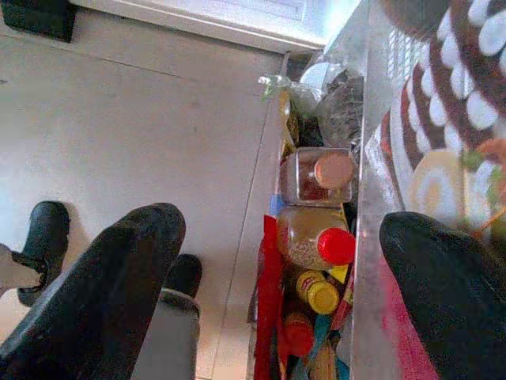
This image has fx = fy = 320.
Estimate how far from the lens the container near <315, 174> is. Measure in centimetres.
35.1 centimetres

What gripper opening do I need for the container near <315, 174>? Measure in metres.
0.086 metres

